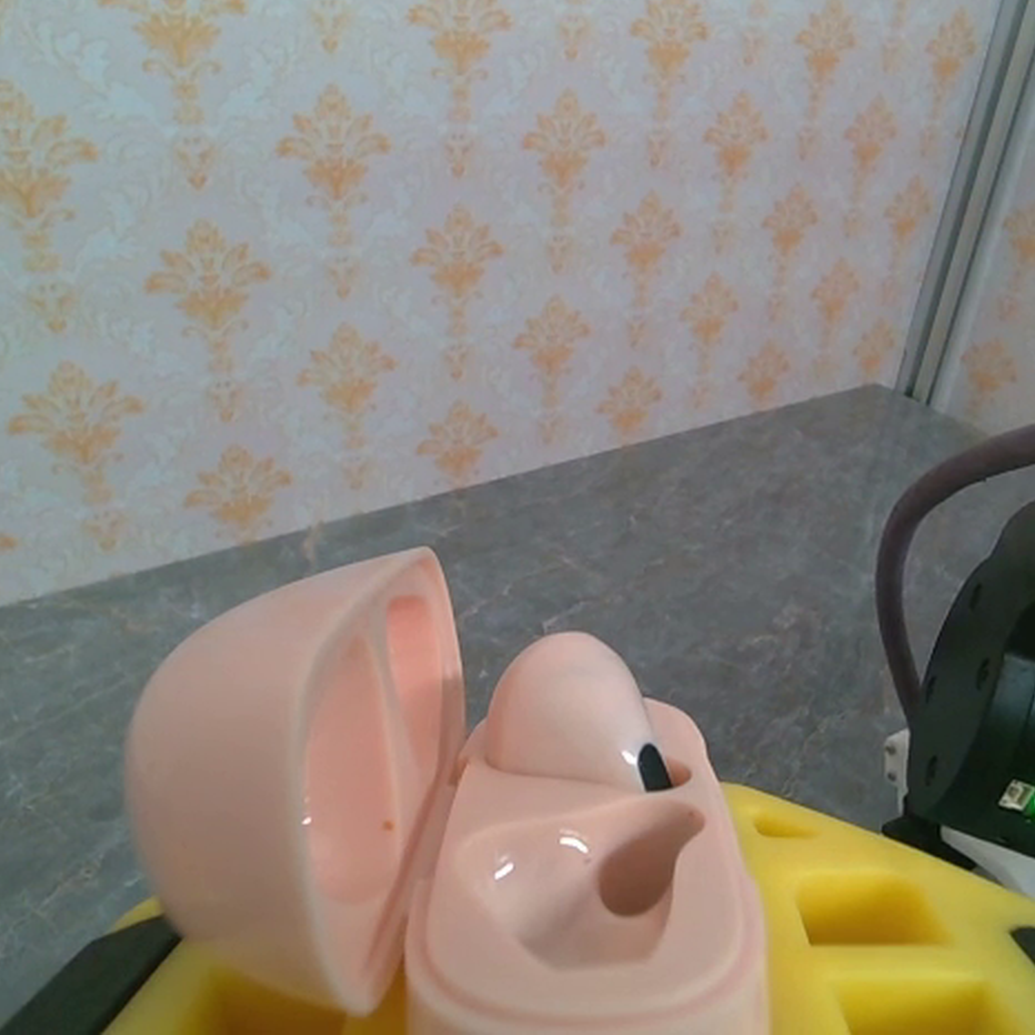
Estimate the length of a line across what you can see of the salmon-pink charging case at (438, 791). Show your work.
True size ≈ 4.2 cm
Opposite edges: (127, 791), (718, 791)
Apparent size = 718 − 127 = 591 px
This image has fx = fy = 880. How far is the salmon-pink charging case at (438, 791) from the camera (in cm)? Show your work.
Distance from the camera = focal length × true size / apparent size = 880 × 4.2 / 591 = 6.3 cm
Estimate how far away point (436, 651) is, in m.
0.080
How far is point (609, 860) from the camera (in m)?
0.064
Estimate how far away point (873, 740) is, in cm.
42.2
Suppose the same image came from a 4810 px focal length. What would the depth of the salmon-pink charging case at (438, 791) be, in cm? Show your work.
Distance from the camera = focal length × true size / apparent size = 4810 × 4.2 / 591 = 34.2 cm
